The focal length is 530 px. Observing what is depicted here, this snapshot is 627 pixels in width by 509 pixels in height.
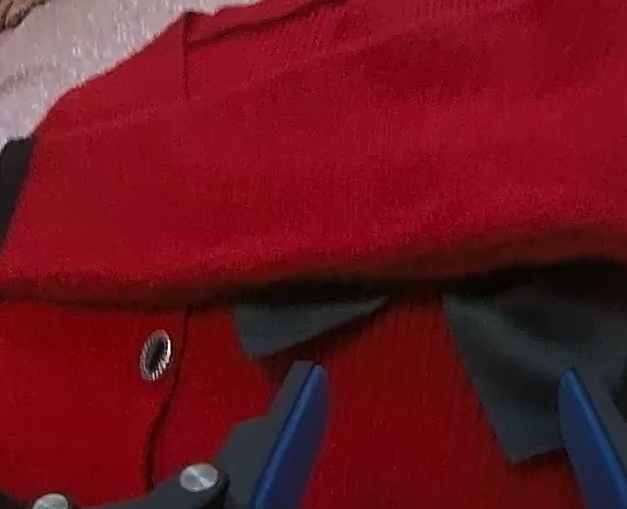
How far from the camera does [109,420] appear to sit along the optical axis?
0.21m

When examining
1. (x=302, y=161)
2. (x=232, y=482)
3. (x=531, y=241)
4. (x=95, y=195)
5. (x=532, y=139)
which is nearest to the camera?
(x=232, y=482)

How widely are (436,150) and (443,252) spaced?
0.04m

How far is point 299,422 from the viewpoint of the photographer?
0.331 ft

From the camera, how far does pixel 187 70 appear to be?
12.31 inches

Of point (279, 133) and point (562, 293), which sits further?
point (279, 133)

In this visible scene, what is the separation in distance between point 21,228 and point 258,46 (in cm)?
18.5

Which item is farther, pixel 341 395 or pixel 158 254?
pixel 158 254

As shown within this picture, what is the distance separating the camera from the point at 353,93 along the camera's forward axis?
8.66 inches

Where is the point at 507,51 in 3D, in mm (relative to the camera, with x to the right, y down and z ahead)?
(75, -83, 191)

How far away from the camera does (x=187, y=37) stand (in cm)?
33.0

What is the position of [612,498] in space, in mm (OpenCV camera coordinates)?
(48, 42, 71)

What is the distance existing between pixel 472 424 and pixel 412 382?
0.95 inches

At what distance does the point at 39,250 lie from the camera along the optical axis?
0.906 feet

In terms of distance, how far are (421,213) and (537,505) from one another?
0.10 m

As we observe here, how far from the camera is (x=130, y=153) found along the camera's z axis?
0.892 ft

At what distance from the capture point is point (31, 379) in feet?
0.82

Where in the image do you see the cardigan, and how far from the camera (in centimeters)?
[420,480], 14.9 centimeters
